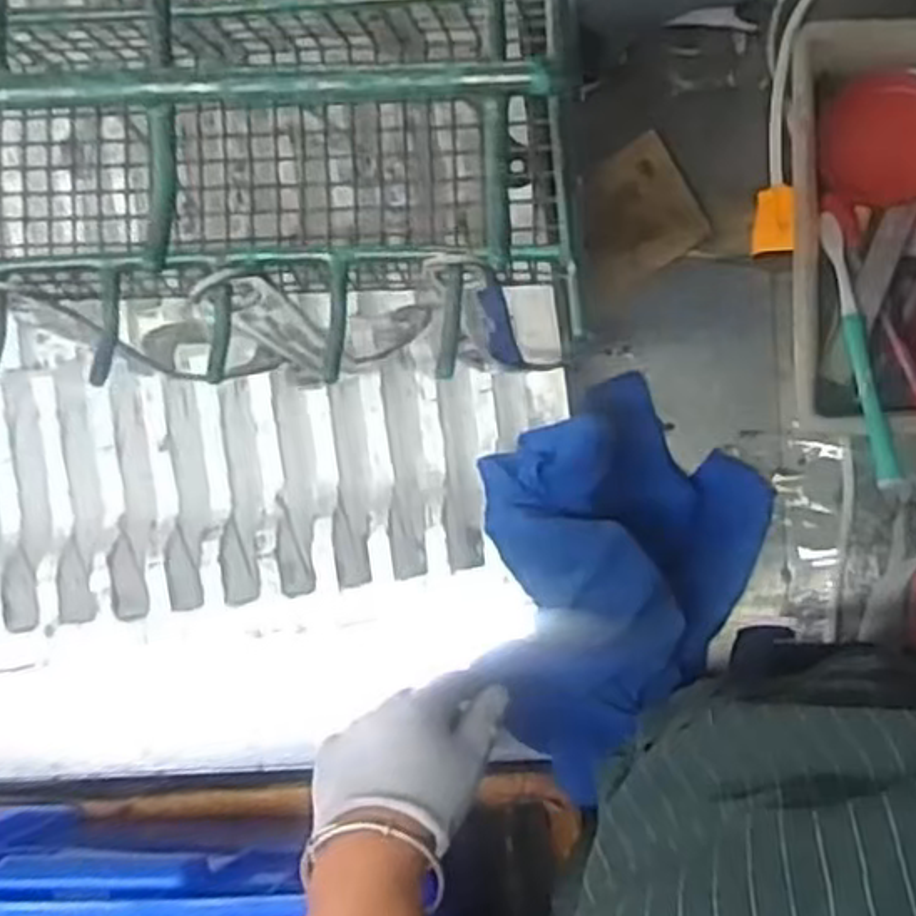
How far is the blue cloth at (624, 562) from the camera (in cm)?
66.3
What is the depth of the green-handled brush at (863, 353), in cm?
66.6
